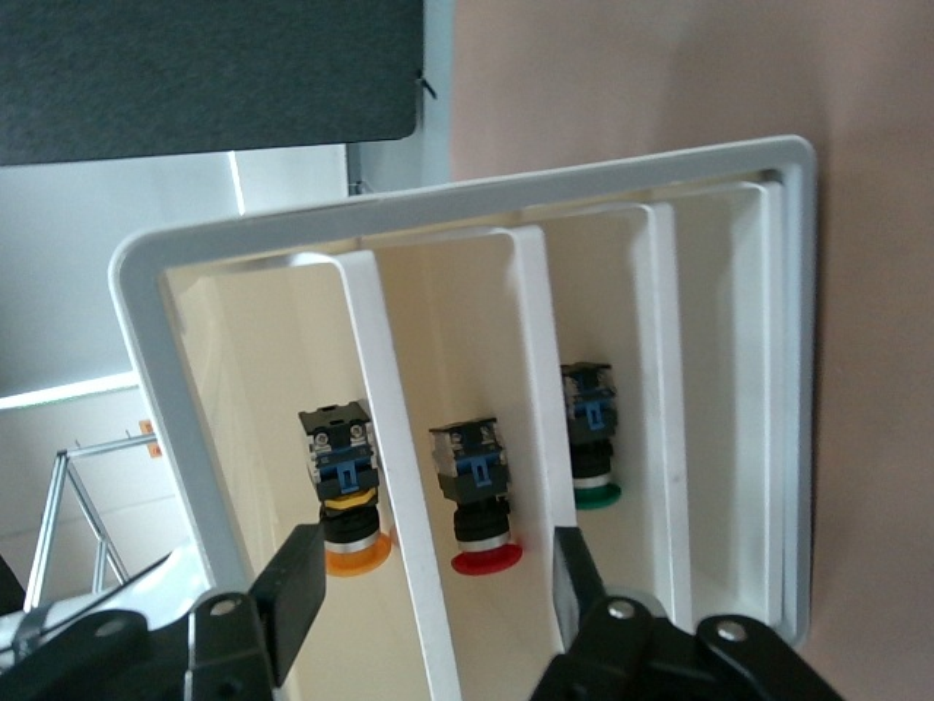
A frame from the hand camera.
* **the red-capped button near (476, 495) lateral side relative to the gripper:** right
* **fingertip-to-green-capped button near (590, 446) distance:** 0.168m
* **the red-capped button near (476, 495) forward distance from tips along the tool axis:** 0.129m
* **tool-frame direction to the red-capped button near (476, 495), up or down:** down
